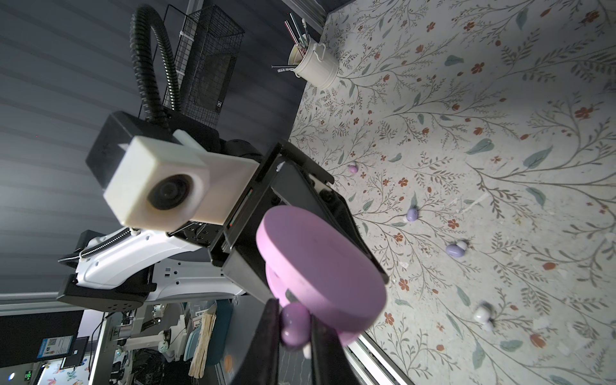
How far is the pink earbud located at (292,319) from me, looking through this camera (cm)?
The camera sees the pink earbud located at (292,319) at a depth of 8.9 cm.

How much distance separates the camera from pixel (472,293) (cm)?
The depth of pixel (472,293) is 29.7 cm.

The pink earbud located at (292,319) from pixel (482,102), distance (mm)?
The distance of the pink earbud located at (292,319) from pixel (482,102) is about 411 mm.

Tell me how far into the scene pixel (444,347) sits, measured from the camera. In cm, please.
The distance between the lens and pixel (444,347) is 30.9 cm.

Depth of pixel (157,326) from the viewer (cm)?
From where the picture was taken, pixel (157,326) is about 114.6 cm away.

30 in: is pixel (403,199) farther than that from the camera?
no

